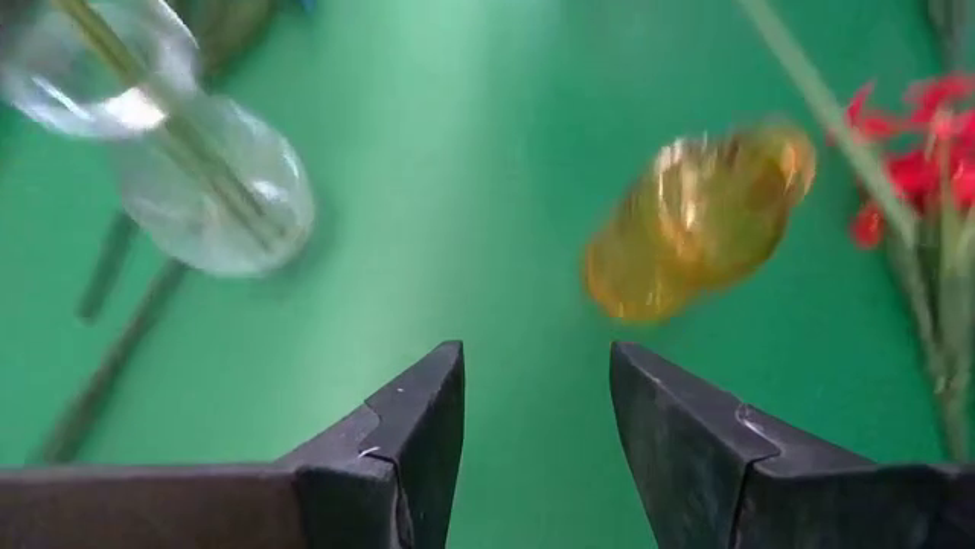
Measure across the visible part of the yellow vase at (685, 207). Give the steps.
Real size ≈ 5.8 cm
Edges: (643, 175), (759, 265)
Size in pixels = √((759 − 643)² + (265 − 175)²) = 147 px
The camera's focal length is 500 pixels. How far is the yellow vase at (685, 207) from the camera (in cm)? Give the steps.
Depth = focal length × real size ÷ size in pixels = 500 × 5.8 ÷ 147 = 19.7 cm
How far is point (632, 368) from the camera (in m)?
0.090
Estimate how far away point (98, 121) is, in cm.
13.8
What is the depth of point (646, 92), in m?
0.323
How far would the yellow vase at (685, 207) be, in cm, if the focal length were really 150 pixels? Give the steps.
Depth = focal length × real size ÷ size in pixels = 150 × 5.8 ÷ 147 = 5.9 cm
